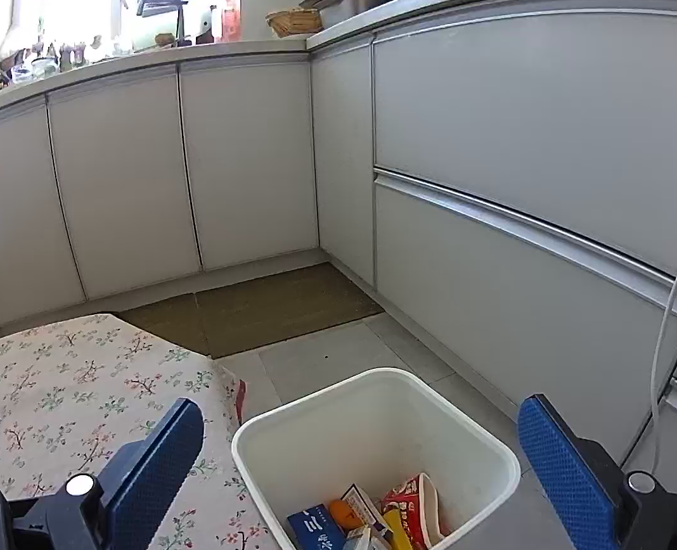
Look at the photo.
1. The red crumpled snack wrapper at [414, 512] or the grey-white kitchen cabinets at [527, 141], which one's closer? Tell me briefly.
The red crumpled snack wrapper.
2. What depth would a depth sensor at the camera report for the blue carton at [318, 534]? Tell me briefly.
41.2 cm, roughly.
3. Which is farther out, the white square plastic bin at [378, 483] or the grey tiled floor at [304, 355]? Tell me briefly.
Probably the grey tiled floor.
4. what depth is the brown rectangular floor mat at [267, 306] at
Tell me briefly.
I'd estimate 114.6 cm.
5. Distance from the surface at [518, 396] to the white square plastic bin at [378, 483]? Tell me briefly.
Roughly 28.1 cm.
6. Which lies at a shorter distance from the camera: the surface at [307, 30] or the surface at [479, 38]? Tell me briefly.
The surface at [479, 38].
